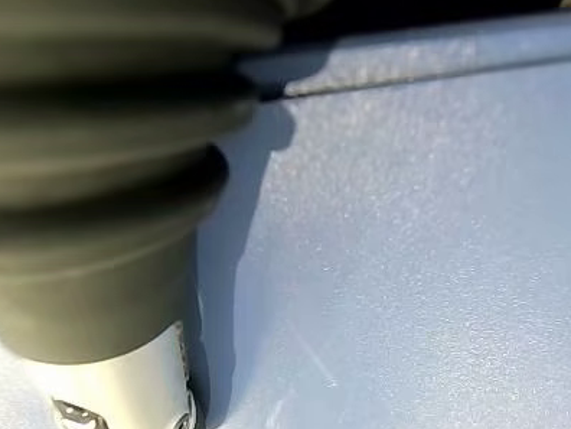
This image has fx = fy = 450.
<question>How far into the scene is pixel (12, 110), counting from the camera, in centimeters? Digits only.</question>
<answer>10.5</answer>
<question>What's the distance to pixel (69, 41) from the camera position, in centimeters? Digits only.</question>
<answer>10.5</answer>
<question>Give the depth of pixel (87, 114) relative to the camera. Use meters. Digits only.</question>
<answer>0.112</answer>
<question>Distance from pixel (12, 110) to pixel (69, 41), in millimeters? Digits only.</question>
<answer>20</answer>
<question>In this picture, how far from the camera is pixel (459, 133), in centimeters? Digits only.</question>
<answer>12.5</answer>
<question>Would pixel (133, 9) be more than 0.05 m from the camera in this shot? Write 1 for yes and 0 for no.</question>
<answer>1</answer>
